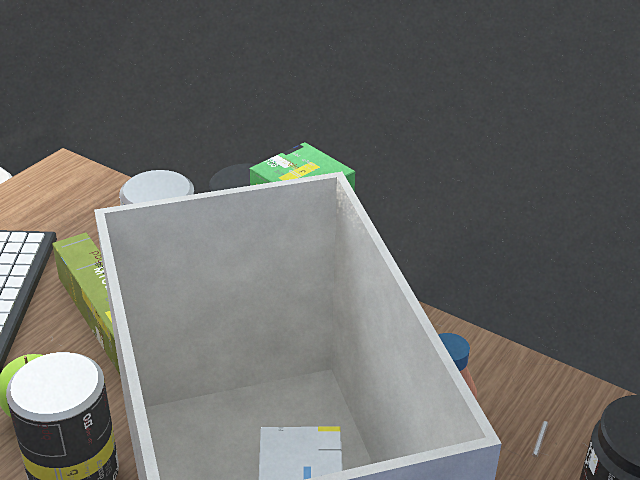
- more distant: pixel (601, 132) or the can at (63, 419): pixel (601, 132)
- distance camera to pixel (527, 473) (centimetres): 81
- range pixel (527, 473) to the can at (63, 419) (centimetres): 39
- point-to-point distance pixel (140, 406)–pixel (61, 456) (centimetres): 20
